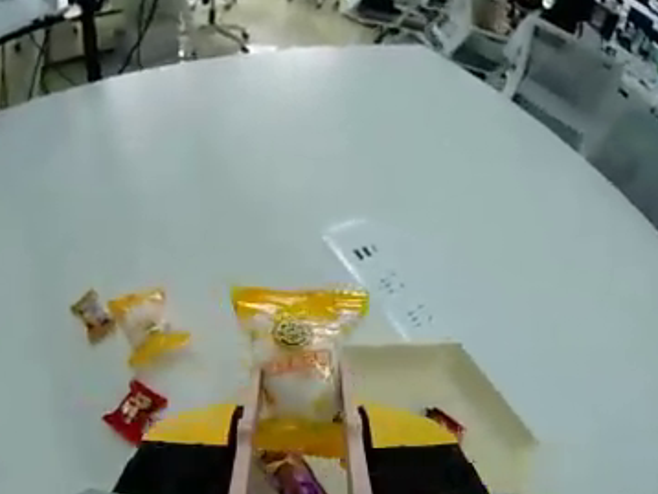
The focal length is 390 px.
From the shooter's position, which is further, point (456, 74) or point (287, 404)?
point (456, 74)

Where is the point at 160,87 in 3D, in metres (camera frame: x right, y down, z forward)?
(-0.261, -0.249, 0.530)

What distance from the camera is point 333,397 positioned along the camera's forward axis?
0.400 ft

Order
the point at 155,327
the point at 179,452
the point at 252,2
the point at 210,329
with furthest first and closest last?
the point at 252,2
the point at 210,329
the point at 155,327
the point at 179,452

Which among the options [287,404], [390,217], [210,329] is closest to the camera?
[287,404]

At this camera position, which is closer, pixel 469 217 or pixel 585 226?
pixel 469 217

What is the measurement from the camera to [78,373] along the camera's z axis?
0.795 ft

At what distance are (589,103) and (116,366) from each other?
172.1 cm

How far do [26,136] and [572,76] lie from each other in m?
1.747

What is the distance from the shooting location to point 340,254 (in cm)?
37.6

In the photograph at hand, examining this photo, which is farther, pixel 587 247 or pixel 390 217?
pixel 587 247

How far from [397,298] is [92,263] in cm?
28.4

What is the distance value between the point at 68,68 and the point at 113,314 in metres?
2.693

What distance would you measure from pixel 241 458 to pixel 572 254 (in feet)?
1.681

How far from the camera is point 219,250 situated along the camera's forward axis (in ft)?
1.147

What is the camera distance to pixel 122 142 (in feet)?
1.398

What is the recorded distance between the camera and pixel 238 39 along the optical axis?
7.848 ft

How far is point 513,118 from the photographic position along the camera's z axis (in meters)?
0.693

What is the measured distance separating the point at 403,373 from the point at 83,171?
0.401 m

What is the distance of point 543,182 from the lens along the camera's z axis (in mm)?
552

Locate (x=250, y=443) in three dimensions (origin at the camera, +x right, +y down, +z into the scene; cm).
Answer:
(-1.8, 4.8, 8.4)

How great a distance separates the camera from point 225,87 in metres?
0.556

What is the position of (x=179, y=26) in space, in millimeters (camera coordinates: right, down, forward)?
(-902, -1347, 1970)
